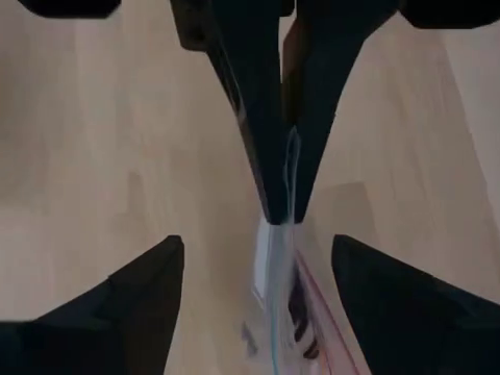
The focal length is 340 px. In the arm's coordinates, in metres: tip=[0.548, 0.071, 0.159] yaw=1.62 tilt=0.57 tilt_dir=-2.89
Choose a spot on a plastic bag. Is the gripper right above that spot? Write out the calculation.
Plastic bag: at (303, 353)
Spot straight below the gripper: (272, 255)
Gap right in the picture ~ 0.022 m
Gap up in the picture ~ -0.070 m
Picture right, in the arm's axes = (cos(yaw), sin(yaw)) = (cos(1.62), sin(1.62)) = (-0.049, 0.999)
Picture up, in the arm's axes = (-sin(yaw), cos(yaw)) = (-0.999, -0.049)
Move = gap right * picture right + gap up * picture up = 0.022 * (-0.049, 0.999) + (-0.070) * (-0.999, -0.049) = (0.069, 0.025) m
Target = tip + move = (0.548, 0.071) + (0.069, 0.025) = (0.617, 0.096) m
Distance to move = sqrt(0.069**2 + 0.025**2) = 0.073 m
Lined up (within 0.02 m)? 0.073 >= 0.02, so no
